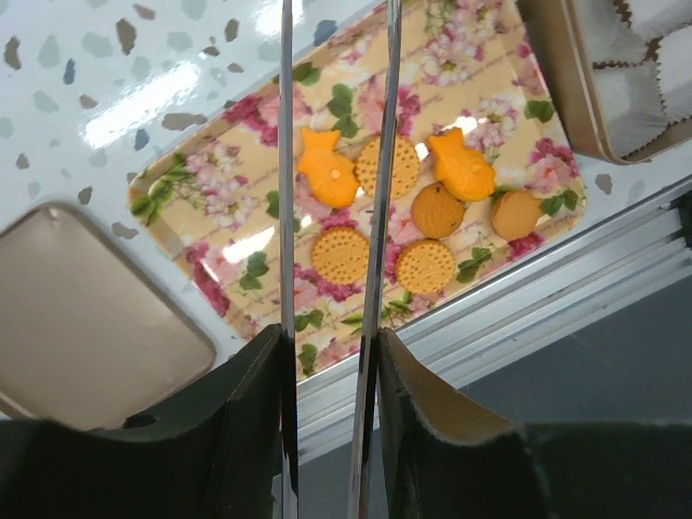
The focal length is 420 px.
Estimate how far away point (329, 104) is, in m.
0.29
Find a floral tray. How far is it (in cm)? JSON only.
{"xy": [205, 200], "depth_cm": 31.5}
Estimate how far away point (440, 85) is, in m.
0.30
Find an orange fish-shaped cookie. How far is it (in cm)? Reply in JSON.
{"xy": [328, 170], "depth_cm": 29.7}
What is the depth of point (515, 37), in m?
0.28
